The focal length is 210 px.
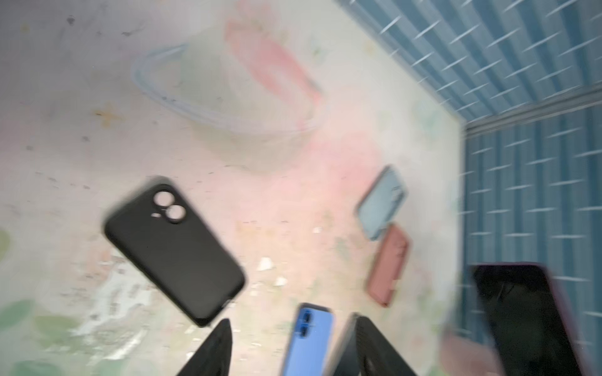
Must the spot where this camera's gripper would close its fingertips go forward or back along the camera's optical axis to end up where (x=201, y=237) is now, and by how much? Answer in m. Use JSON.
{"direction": "forward", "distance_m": 0.157}

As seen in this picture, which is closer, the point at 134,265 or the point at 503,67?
the point at 134,265

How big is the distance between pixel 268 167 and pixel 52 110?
0.708 feet

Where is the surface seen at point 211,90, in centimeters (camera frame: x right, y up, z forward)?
(-10.3, 13.6, 26.7)

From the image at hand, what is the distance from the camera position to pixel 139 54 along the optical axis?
0.23 m

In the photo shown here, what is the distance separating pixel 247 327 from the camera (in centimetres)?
27.6

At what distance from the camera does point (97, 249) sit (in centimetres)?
20.2

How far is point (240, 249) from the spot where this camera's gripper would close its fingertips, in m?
0.19

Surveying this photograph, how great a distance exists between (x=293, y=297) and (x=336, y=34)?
440mm

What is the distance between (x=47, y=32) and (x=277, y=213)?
0.921 feet

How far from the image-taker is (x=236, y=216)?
0.28m

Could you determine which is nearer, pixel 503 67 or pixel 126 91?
pixel 126 91

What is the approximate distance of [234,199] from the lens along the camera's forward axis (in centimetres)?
27.5

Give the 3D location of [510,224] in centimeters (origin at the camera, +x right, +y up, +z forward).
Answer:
(61.3, -4.8, 59.2)

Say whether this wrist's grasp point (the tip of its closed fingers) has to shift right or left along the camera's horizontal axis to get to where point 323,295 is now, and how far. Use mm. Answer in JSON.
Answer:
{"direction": "right", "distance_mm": 50}

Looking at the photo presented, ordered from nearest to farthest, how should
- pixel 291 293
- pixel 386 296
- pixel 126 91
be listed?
pixel 126 91
pixel 291 293
pixel 386 296

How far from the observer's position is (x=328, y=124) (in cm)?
36.9

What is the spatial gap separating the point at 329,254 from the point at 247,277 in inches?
5.70

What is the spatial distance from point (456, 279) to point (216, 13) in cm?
79.3

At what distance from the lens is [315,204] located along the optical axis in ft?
1.13

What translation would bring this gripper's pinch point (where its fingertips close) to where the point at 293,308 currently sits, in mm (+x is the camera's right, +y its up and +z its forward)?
(1, -91, 219)

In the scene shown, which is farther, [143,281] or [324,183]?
[324,183]

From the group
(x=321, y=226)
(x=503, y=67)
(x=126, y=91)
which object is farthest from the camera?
(x=503, y=67)

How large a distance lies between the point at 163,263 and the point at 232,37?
28.3cm

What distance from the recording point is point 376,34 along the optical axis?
0.44 m

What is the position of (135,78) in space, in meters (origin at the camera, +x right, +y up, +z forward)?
(-0.168, 0.128, 0.226)

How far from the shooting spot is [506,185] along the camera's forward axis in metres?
0.61
